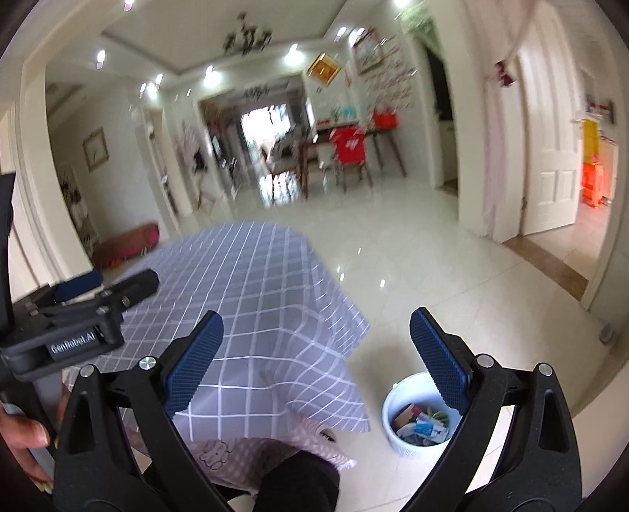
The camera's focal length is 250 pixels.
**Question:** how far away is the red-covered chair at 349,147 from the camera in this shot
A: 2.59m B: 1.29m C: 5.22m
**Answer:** A

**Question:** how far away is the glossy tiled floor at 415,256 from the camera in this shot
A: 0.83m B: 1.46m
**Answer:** B

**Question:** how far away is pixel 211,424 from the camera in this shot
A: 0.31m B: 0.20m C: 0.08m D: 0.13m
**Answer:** B

